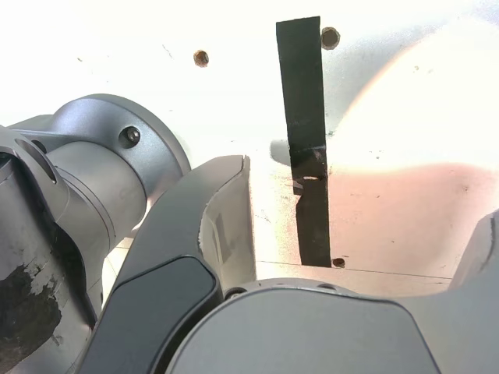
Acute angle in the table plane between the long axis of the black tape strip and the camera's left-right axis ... 80 degrees
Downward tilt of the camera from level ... 55 degrees
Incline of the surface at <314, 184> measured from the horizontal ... 0 degrees
